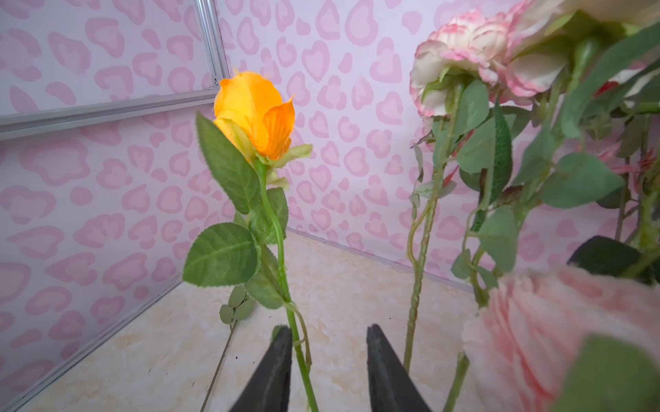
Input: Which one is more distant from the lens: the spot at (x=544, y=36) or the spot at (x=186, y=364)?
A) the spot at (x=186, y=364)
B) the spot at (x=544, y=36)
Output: A) the spot at (x=186, y=364)
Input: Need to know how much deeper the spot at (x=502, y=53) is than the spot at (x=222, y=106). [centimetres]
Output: 2.1 cm
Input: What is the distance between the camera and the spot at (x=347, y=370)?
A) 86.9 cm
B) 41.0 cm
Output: B) 41.0 cm
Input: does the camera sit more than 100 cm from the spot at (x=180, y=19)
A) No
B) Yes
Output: A) No
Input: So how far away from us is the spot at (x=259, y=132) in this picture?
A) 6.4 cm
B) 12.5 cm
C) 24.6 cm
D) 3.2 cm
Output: B) 12.5 cm
